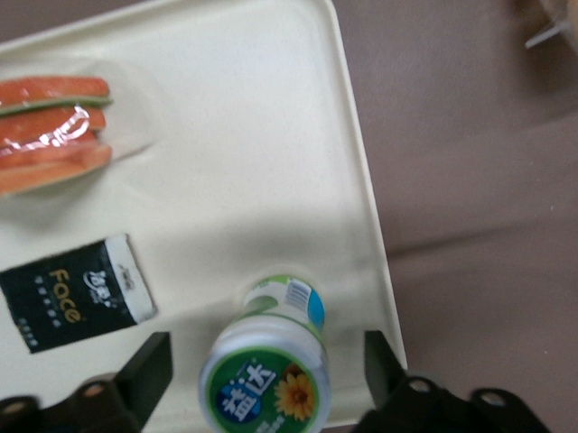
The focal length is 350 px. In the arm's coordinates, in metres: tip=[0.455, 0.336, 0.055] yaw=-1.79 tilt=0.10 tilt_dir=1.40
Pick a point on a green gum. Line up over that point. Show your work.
Green gum: at (265, 379)
Where the gripper would land: (271, 336)
Offset right in the image ≈ 0.002 m
Offset up in the image ≈ -0.009 m
Image right, in the arm's axes = (cos(yaw), sin(yaw)) = (cos(-1.79), sin(-1.79)) = (-0.217, -0.976)
Image up, in the arm's axes = (-sin(yaw), cos(yaw)) = (0.976, -0.217)
Move = offset right · image right + offset up · image up = 0.002 · (-0.217, -0.976) + (-0.009) · (0.976, -0.217) = (-0.009, 0.000) m
New position = tip + move = (0.455, 0.336) + (-0.009, 0.000) = (0.446, 0.336) m
Distance to move = √((-0.009)² + 0.000²) = 0.009 m
Lined up to begin with (within 0.02 m)? 0.009 < 0.02, so yes
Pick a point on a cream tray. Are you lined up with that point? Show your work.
Cream tray: at (253, 179)
Where the gripper would land: (271, 336)
Offset right in the image ≈ -0.018 m
Offset up in the image ≈ 0.068 m
Image right, in the arm's axes = (cos(yaw), sin(yaw)) = (cos(-1.79), sin(-1.79)) = (-0.217, -0.976)
Image up, in the arm's axes = (-sin(yaw), cos(yaw)) = (0.976, -0.217)
Move = offset right · image right + offset up · image up = -0.018 · (-0.217, -0.976) + 0.068 · (0.976, -0.217) = (0.070, 0.003) m
New position = tip + move = (0.455, 0.336) + (0.070, 0.003) = (0.525, 0.339) m
Distance to move = √(0.070² + 0.003²) = 0.070 m
Lined up (within 0.02 m)? 0.070 ≥ 0.02, so no
